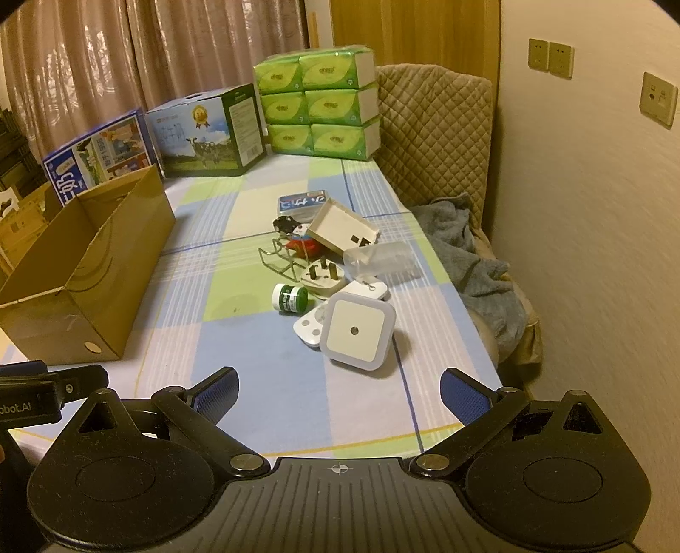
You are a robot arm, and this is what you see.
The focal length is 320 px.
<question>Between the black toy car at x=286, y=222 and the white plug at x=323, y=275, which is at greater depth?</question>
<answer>black toy car</answer>
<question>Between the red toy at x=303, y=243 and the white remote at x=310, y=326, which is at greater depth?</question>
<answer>red toy</answer>
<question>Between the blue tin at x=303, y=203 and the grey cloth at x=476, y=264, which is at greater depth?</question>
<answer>grey cloth</answer>
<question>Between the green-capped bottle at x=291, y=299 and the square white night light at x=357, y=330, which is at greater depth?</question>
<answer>green-capped bottle</answer>
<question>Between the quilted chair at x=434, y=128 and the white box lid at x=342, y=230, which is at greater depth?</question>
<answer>quilted chair</answer>
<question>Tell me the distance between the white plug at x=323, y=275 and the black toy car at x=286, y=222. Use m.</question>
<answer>0.139</answer>
